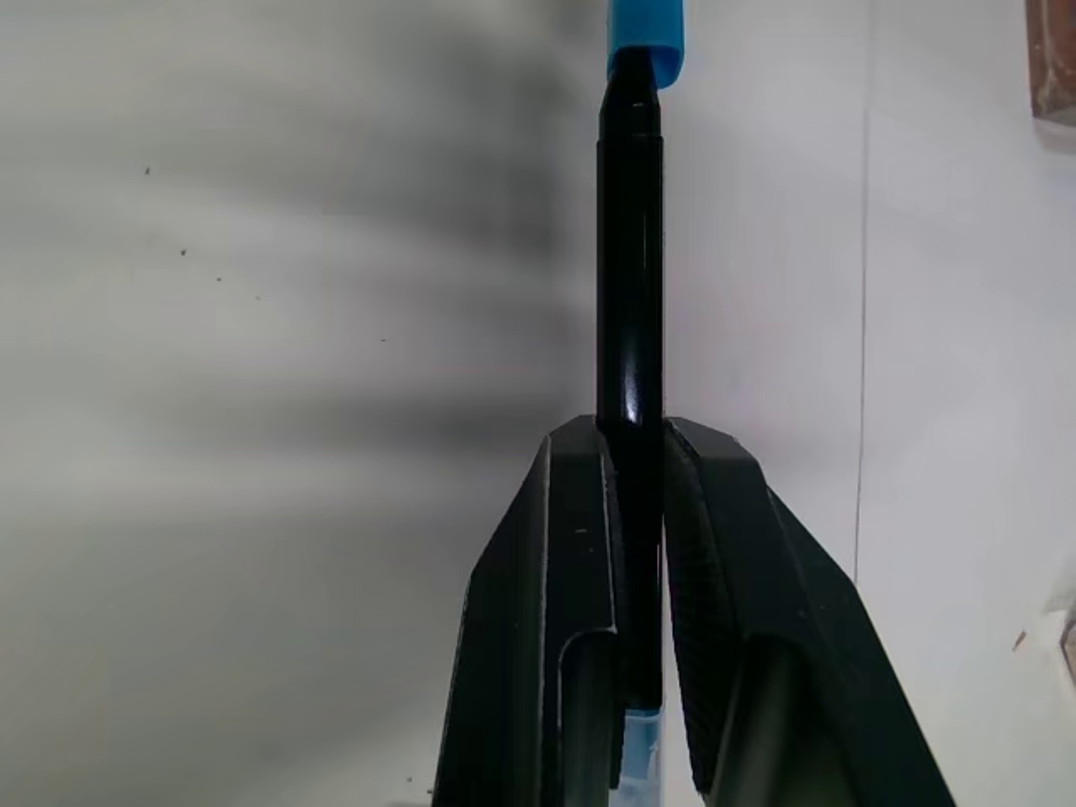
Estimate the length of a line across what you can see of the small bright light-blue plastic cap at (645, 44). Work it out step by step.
Real size ≈ 1.1 cm
Endpoints: (609, 44), (683, 44)
Apparent size = 683 − 609 = 74 px
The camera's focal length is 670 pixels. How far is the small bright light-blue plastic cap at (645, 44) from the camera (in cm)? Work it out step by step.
Distance from the camera = focal length × real size ÷ apparent size = 670 × 1.1 ÷ 74 = 10.0 cm
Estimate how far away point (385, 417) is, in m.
0.14
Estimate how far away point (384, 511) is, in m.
0.14
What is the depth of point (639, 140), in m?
0.10
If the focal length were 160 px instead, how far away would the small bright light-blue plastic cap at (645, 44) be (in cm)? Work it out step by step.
Distance from the camera = focal length × real size ÷ apparent size = 160 × 1.1 ÷ 74 = 2.4 cm
